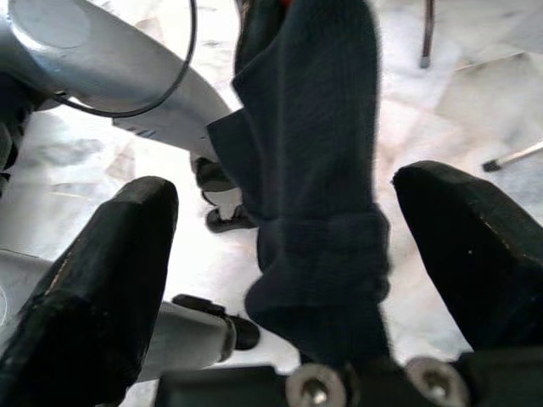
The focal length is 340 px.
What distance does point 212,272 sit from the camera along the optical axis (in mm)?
828

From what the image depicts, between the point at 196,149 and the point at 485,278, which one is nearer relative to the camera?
the point at 485,278

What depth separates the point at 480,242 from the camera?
6.8 centimetres

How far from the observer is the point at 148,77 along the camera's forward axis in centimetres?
32.6

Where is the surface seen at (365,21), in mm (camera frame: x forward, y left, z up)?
(75, -20, 39)

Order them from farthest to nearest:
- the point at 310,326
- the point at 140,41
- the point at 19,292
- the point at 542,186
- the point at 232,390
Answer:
the point at 542,186, the point at 140,41, the point at 19,292, the point at 310,326, the point at 232,390

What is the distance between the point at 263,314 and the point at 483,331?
50 millimetres

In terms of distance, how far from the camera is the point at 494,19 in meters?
1.016

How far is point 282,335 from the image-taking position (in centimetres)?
9.5

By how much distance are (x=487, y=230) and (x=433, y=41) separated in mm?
1143

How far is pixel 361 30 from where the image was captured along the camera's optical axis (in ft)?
0.247

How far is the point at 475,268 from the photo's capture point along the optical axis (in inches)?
2.74

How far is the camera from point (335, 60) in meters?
0.077

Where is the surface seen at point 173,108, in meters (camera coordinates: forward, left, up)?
(0.358, 0.103, 0.095)

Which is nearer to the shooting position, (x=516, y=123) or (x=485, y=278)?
(x=485, y=278)

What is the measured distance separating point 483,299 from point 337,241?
0.099 ft

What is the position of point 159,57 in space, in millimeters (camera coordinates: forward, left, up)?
(334, 111, 138)

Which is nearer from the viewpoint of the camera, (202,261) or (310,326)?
(310,326)

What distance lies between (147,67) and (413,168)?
0.299 metres

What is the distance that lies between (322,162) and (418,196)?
0.100 ft

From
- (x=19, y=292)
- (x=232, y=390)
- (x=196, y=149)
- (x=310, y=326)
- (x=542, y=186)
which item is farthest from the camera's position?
(x=542, y=186)

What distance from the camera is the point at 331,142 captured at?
79 mm

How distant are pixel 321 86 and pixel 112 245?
55mm
